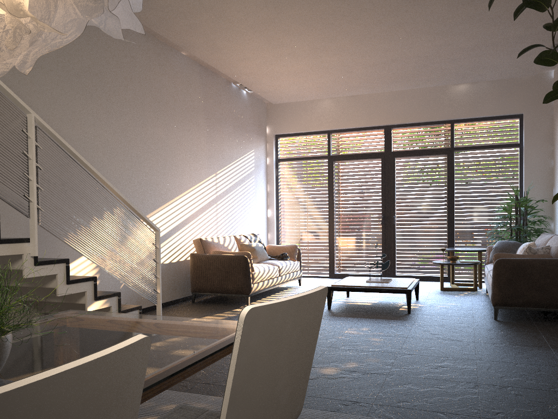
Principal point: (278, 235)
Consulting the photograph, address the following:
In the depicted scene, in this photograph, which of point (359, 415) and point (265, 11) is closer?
point (359, 415)

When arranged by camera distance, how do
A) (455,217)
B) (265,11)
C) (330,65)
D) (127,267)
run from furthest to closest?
(455,217) > (330,65) > (265,11) > (127,267)

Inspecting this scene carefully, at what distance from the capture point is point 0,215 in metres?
4.19

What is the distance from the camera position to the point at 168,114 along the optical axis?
6.57 meters

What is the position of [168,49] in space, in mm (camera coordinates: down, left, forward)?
(-2533, 1510, 6572)

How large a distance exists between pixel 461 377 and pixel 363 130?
657cm

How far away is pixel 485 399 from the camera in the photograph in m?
2.97

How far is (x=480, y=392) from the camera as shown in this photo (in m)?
3.10

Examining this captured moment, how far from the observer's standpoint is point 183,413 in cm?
164

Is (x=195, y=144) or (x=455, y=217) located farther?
(x=455, y=217)

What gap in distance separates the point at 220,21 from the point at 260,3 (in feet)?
2.13

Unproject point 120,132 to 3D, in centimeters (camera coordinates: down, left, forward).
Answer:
(-121, 186, 565)

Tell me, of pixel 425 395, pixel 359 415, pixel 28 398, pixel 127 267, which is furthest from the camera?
pixel 127 267

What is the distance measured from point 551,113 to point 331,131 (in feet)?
12.4

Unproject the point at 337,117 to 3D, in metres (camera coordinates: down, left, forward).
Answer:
(-2.29, -1.13, 9.30)

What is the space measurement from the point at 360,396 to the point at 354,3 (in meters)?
4.06

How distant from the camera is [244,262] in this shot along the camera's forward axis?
6.39 meters

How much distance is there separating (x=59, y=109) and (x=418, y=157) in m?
6.33

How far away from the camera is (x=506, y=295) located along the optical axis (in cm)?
525

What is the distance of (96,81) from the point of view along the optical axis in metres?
5.29

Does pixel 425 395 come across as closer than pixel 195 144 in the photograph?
Yes

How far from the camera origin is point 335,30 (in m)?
5.83

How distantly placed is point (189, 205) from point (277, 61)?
242 centimetres
